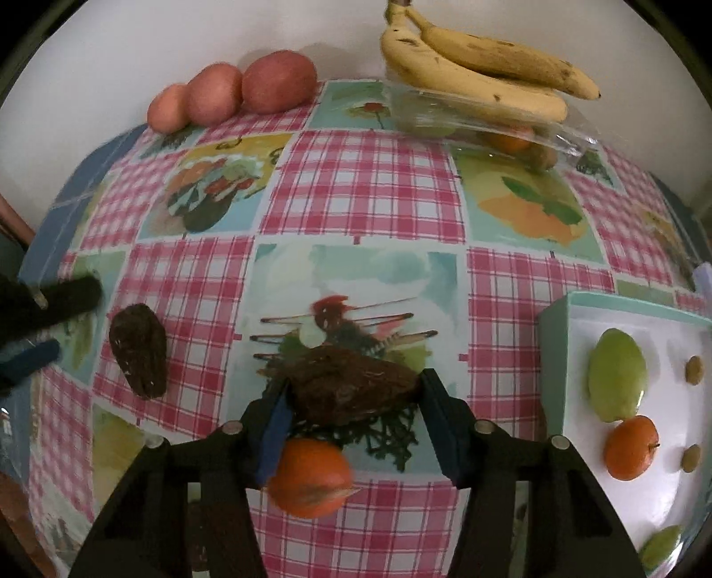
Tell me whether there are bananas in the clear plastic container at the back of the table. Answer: Yes, there are.
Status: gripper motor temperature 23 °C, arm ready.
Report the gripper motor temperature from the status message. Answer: The gripper motor temperature is 23 °C.
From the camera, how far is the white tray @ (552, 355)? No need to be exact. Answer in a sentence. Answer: The white tray @ (552, 355) lies at roughly 0.10 meters from the camera.
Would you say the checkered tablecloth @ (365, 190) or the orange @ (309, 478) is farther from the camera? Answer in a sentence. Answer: Of the pair the checkered tablecloth @ (365, 190) and the orange @ (309, 478), the one farther out is the checkered tablecloth.
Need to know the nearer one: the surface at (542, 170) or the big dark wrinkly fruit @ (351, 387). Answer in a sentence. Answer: Of the surface at (542, 170) and the big dark wrinkly fruit @ (351, 387), nearest the camera position is the big dark wrinkly fruit @ (351, 387).
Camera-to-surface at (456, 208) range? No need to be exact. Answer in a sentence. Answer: Relative to the camera, the surface at (456, 208) sits at a depth of 0.15 meters.
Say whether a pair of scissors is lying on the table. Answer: No, there are no scissors.
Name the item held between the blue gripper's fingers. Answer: The gripper is mostly black; it holds a dark brown, wrinkled item.
